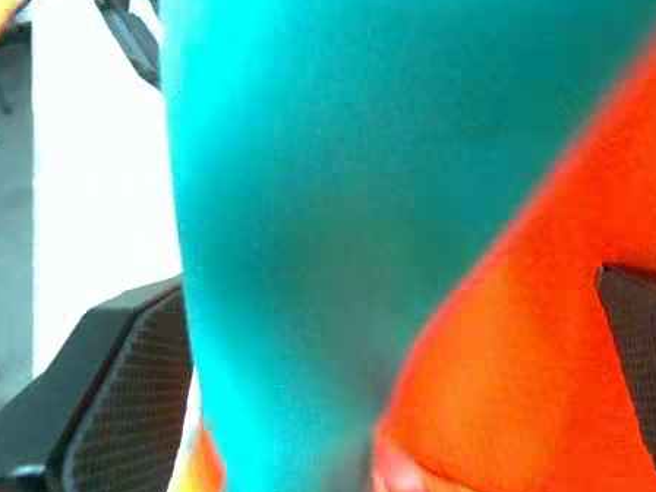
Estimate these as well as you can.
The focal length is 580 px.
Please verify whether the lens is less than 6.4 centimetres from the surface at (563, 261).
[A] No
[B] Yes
A
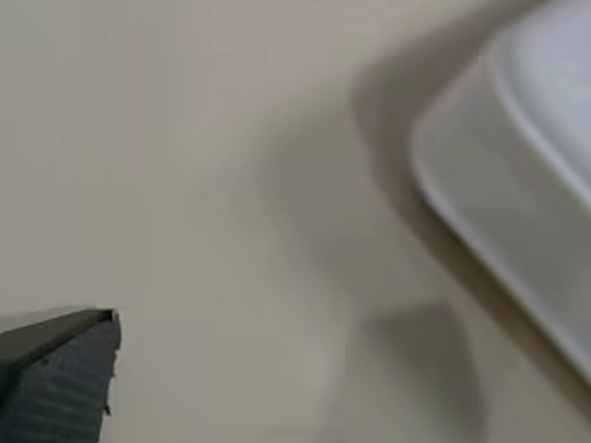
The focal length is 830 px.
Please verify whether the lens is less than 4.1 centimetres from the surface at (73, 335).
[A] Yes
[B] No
B
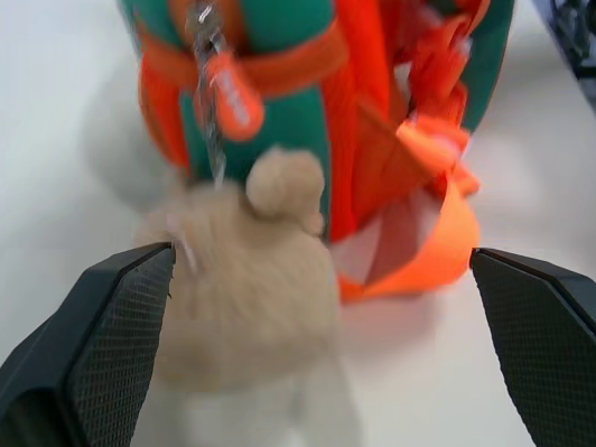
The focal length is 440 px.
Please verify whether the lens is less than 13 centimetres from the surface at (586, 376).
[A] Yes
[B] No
A
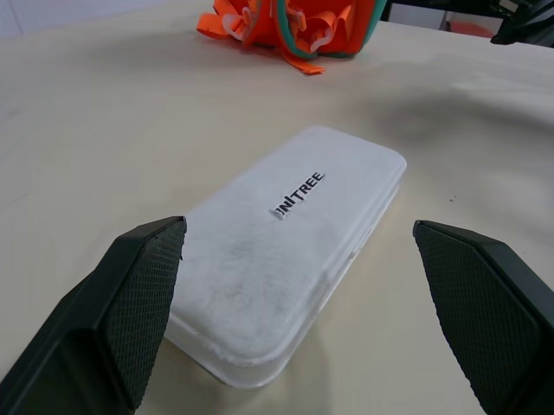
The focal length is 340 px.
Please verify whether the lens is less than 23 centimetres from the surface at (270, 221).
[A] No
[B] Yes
B
